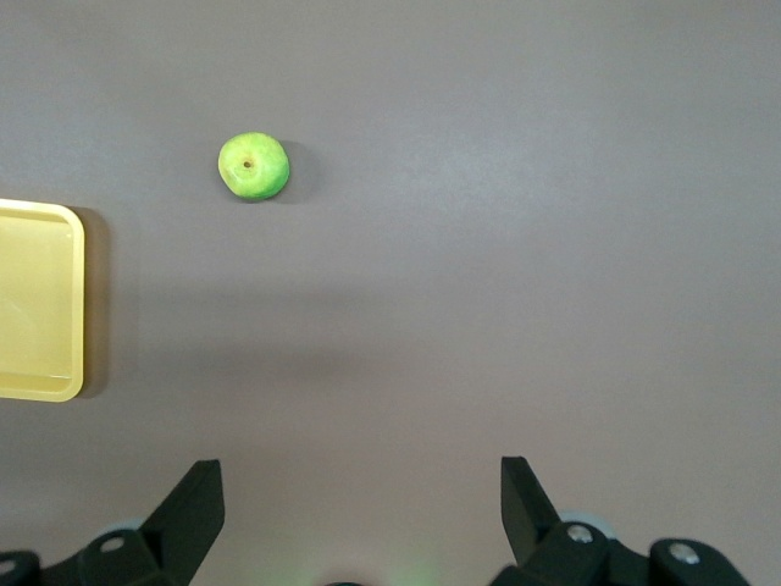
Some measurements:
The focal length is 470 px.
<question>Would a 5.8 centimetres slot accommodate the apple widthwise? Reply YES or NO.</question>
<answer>NO</answer>
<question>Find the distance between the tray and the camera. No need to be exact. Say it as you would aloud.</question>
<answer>sixty-two centimetres</answer>
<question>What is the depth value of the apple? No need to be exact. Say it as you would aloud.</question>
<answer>fifty-six centimetres</answer>
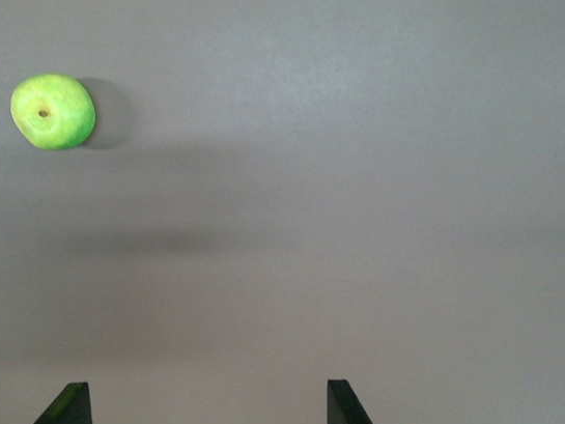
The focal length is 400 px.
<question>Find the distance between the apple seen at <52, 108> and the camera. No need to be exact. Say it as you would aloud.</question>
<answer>forty-one centimetres</answer>
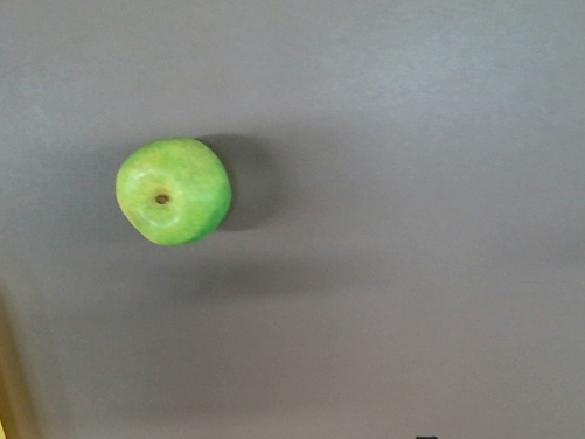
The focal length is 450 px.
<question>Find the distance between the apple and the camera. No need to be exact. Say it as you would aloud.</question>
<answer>thirty-two centimetres</answer>
